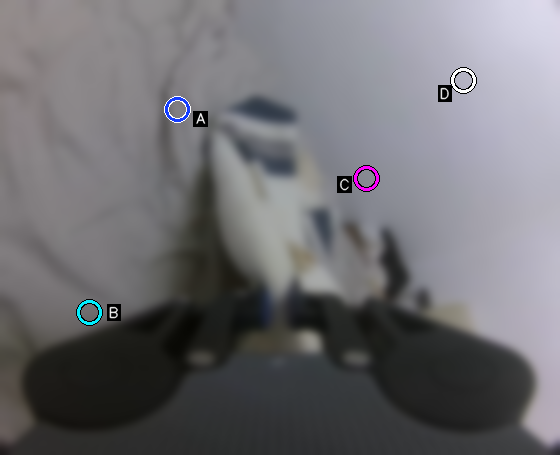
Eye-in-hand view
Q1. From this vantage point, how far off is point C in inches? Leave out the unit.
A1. 51.5

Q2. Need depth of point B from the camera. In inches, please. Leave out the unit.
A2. 6.0

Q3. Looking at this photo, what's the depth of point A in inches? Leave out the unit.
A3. 11.3

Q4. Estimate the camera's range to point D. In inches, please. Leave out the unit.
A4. 36.3

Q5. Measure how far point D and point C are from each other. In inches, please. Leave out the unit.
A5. 30.7

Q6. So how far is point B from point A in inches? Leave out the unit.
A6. 9.9

